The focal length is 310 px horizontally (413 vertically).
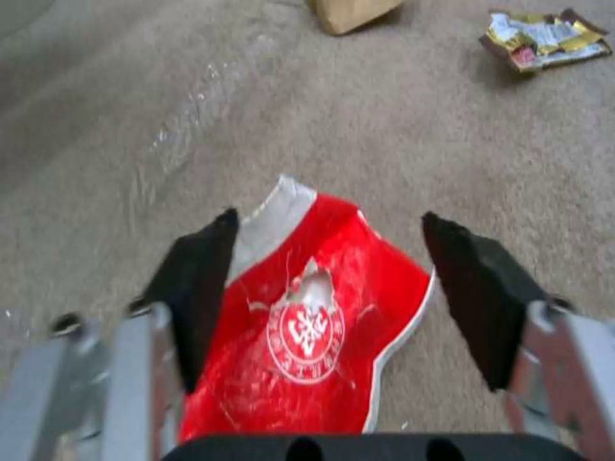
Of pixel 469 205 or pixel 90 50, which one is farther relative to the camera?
pixel 90 50

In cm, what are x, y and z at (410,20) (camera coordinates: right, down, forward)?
(14.1, -21.8, 42.7)

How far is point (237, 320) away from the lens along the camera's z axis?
0.517 feet

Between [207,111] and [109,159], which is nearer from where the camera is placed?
[109,159]

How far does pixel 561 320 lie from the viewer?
71 millimetres

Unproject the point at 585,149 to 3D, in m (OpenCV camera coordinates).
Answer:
(0.257, -0.057, 0.287)

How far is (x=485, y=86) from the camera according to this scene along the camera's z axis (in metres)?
0.342

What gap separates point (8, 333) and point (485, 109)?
412 millimetres

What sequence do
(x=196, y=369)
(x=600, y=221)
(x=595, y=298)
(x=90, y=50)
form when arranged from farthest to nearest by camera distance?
(x=90, y=50), (x=600, y=221), (x=595, y=298), (x=196, y=369)

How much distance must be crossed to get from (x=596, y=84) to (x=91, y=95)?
1.800 ft

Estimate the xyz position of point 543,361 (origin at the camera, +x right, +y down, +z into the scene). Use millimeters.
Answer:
(56, 23, 74)

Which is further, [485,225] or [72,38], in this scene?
[72,38]

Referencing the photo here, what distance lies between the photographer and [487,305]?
0.089 m

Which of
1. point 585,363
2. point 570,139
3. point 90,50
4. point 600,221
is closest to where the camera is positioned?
point 585,363

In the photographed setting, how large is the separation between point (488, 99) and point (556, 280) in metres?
0.176

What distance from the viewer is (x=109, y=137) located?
284 millimetres

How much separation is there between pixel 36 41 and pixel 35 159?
0.629 ft

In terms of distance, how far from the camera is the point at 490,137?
0.295 m

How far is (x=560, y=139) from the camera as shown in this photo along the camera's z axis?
29.5cm

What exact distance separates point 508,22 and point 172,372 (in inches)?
16.67

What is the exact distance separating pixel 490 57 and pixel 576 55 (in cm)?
9.9

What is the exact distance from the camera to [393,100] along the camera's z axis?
0.324 metres

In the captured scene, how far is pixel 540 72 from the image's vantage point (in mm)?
359
